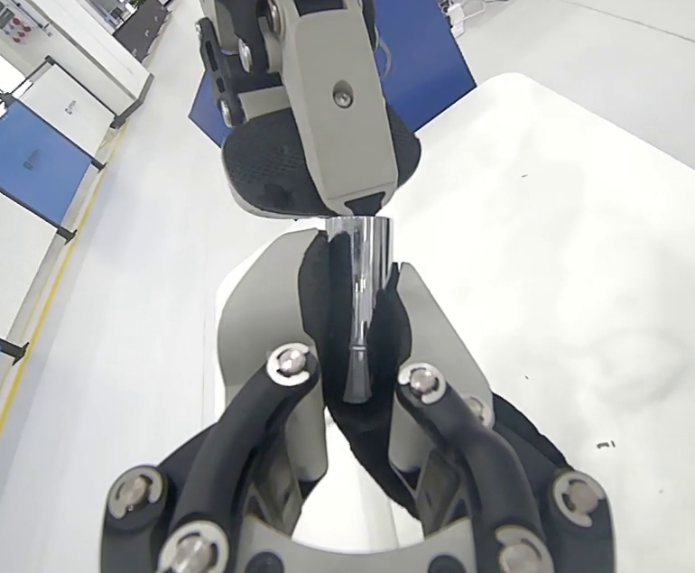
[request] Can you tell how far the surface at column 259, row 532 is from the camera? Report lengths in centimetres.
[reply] It's 6.4 cm away.
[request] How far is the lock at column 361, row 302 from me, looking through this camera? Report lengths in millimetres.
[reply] Its depth is about 111 mm.
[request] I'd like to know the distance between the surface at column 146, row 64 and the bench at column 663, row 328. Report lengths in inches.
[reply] roughly 315.8 in
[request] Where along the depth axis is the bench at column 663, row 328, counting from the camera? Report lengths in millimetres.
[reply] Looks like 321 mm.
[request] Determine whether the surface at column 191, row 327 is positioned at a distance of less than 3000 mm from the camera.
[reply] yes
